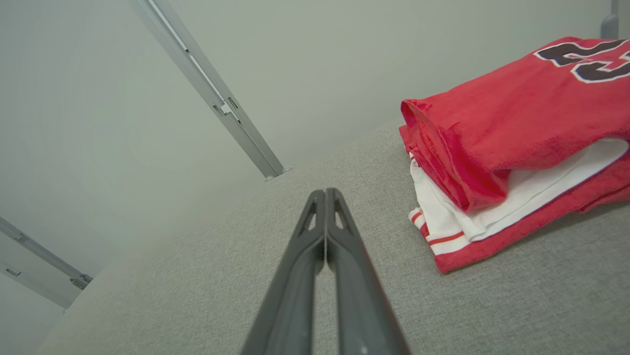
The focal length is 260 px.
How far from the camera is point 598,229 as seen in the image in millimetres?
165

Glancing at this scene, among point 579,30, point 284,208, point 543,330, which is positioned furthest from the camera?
point 579,30

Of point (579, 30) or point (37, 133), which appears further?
point (37, 133)

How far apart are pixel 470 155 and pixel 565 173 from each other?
62 mm

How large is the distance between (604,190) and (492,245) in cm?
8.1

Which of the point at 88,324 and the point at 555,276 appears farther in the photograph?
the point at 88,324

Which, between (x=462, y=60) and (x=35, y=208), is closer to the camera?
(x=462, y=60)

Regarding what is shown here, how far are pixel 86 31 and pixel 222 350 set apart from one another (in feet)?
2.671

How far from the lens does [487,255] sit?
186 millimetres

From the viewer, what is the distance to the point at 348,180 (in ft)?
1.158

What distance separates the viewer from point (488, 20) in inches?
23.77

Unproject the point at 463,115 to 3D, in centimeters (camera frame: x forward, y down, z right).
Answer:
(23.5, -5.7, 13.8)

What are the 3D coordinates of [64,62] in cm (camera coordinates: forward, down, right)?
(65.5, -30.7, -66.9)

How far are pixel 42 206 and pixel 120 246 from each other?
301 mm

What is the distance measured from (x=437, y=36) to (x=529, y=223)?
23.93 inches

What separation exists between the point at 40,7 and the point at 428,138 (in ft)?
3.080

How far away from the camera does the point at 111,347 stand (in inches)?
12.97

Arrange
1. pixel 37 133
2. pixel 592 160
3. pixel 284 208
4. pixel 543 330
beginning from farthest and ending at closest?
pixel 37 133 → pixel 284 208 → pixel 592 160 → pixel 543 330

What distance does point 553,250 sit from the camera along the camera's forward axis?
17.1 centimetres

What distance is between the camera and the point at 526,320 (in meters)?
0.152

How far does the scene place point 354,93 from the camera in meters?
0.701

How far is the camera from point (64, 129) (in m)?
0.755

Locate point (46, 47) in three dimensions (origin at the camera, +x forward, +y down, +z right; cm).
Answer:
(63.4, -34.0, -70.3)
